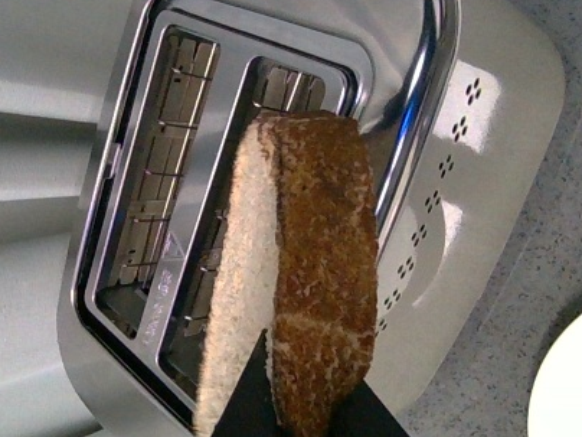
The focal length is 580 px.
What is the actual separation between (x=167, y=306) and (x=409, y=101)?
131 mm

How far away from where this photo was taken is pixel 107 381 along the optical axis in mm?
269

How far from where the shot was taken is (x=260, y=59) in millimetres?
212

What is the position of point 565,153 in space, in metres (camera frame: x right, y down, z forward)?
(0.145, -0.035, 0.321)

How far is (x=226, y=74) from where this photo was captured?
0.720ft

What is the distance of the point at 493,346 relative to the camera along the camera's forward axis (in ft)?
1.14

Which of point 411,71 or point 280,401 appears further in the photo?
point 411,71

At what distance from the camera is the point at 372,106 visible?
0.608 feet

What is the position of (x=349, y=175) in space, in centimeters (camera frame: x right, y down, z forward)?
(0.9, -0.6, 8.8)

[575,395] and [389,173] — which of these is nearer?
[389,173]

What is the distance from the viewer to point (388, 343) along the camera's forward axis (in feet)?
0.79

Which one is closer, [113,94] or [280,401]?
[280,401]

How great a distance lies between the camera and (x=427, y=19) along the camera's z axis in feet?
0.58

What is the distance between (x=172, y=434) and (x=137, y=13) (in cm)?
18.4

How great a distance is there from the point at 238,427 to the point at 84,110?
292mm

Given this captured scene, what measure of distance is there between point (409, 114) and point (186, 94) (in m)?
0.10

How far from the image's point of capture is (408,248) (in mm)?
209

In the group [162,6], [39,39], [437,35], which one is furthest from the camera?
[39,39]

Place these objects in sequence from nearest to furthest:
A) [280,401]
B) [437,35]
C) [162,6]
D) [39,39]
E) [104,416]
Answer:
[280,401], [437,35], [162,6], [104,416], [39,39]

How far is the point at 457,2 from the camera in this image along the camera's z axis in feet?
0.58

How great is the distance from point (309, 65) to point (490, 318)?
21.6 centimetres

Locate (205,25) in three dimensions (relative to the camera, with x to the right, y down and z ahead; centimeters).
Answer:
(-3.4, -7.6, 22.3)

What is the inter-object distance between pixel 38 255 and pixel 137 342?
122 millimetres
